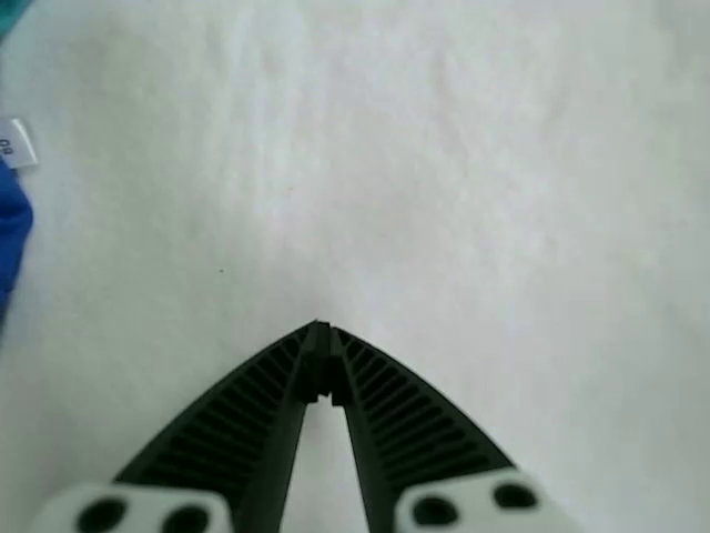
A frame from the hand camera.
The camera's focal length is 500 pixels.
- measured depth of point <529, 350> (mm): 131
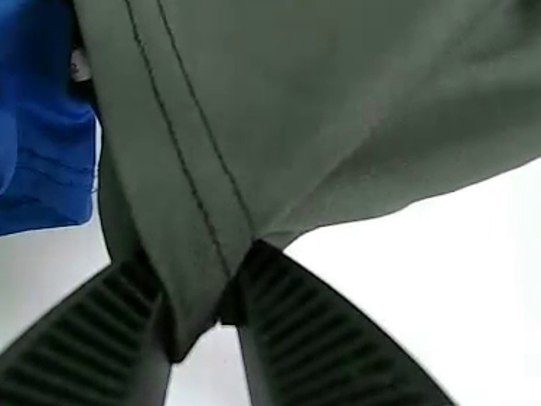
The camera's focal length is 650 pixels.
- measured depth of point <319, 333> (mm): 101
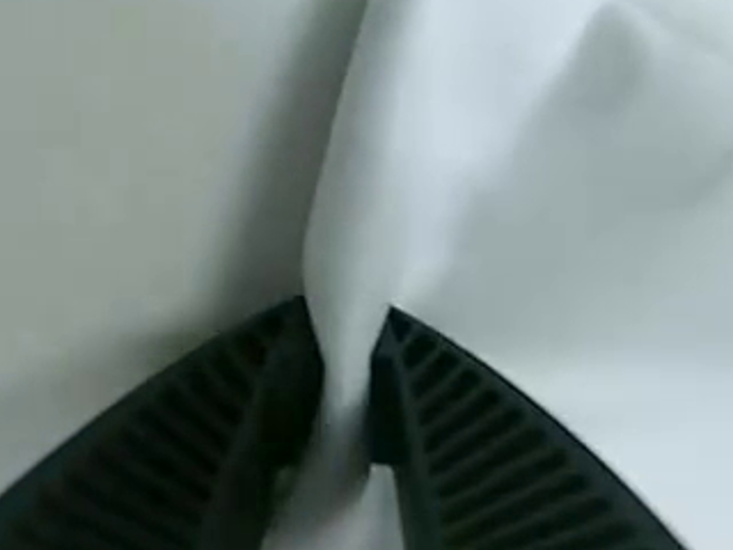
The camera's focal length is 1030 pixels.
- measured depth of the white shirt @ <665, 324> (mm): 134
